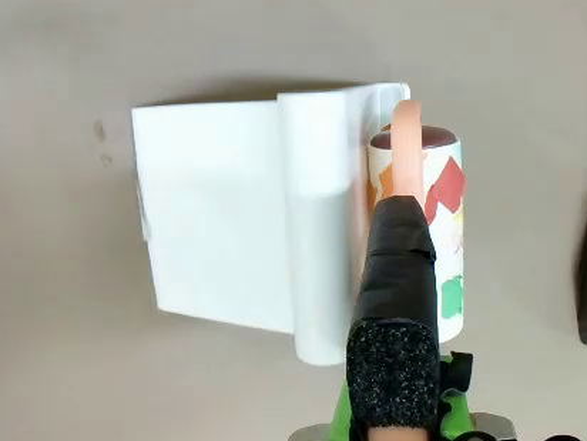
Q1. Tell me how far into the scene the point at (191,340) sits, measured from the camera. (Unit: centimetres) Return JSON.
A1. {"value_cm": 27.7}

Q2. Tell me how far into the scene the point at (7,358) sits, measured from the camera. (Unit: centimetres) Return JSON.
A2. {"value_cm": 24.1}

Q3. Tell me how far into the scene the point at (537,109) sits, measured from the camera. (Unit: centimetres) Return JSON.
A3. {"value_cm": 32.6}

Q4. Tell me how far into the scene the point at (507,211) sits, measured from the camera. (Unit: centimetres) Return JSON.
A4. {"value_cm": 33.6}

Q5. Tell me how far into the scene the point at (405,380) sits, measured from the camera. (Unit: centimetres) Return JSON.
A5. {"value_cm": 10.2}

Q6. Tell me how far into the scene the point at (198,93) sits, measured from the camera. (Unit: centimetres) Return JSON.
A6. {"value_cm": 24.7}

